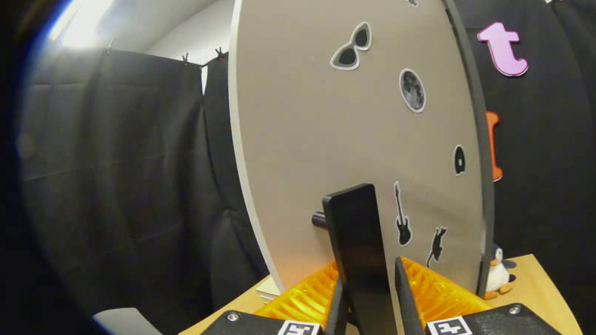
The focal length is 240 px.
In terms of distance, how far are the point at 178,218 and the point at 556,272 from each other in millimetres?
1736

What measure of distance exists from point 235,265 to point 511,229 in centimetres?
127.7

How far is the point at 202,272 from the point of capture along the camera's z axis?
1.03m

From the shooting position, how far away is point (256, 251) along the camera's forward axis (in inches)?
45.16

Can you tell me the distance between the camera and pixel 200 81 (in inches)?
48.61

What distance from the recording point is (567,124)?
1.443ft

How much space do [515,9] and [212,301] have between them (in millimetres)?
2058

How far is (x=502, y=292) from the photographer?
1.312ft

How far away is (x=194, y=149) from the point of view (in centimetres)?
117.6

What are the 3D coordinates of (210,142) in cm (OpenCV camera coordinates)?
(-47.1, -14.3, 122.7)

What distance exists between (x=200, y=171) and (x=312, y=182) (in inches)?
45.86

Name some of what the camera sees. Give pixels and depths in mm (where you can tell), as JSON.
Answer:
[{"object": "shoe cabinet door", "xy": [324, 106]}, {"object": "wooden tabletop", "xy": [547, 297], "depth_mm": 270}, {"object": "dark strip", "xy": [481, 129]}]

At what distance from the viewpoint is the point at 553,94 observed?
0.46m

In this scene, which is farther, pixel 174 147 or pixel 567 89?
pixel 174 147

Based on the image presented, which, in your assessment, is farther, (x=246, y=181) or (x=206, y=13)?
(x=206, y=13)

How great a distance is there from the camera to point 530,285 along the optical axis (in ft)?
1.18

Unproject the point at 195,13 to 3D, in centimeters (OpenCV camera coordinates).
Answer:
(-89.6, -126.1, 135.0)

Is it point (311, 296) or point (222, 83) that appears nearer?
point (311, 296)
